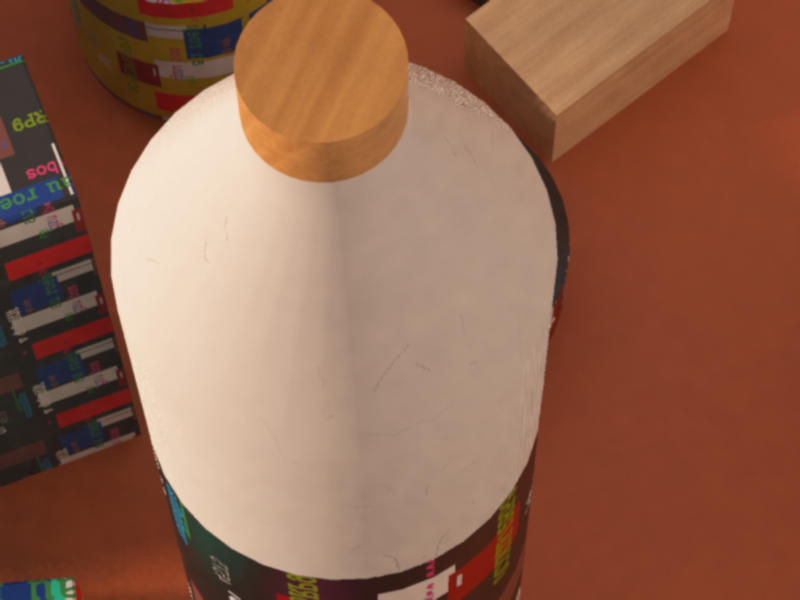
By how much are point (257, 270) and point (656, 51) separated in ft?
1.042

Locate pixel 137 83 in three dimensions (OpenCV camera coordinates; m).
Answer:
(-0.075, -0.062, 0.801)

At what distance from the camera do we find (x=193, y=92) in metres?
0.798

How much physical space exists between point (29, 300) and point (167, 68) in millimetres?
127

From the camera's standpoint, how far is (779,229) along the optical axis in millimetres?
809

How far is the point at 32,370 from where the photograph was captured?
717mm

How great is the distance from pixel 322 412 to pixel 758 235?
0.306 m

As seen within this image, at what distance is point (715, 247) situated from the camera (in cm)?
80.7

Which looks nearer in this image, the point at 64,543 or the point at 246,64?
the point at 246,64

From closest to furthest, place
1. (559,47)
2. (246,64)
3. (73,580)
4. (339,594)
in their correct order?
(246,64)
(339,594)
(73,580)
(559,47)

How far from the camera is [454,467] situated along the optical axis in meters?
0.562

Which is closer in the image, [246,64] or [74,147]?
[246,64]

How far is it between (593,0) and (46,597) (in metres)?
0.230

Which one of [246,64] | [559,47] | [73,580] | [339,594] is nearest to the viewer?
[246,64]

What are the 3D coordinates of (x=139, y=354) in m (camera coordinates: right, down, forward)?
(-0.050, 0.011, 0.545)

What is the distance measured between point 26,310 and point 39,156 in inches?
2.14

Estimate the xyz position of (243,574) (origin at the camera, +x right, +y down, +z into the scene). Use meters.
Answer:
(-0.035, 0.061, 0.625)

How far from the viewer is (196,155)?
52.2 cm

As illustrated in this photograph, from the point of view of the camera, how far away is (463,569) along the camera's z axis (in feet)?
2.070

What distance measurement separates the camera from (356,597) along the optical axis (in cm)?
62.1

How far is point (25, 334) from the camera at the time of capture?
69.5cm

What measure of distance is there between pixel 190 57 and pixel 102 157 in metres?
0.056
